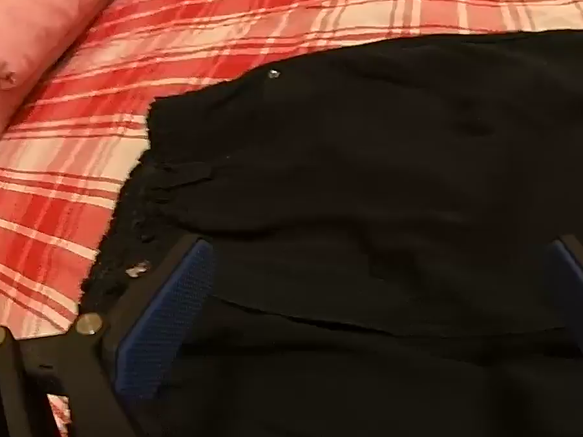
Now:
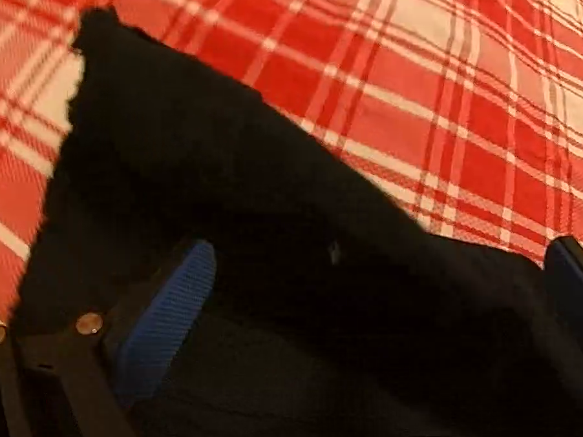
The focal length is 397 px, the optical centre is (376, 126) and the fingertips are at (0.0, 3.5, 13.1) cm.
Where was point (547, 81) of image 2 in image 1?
[508, 8]
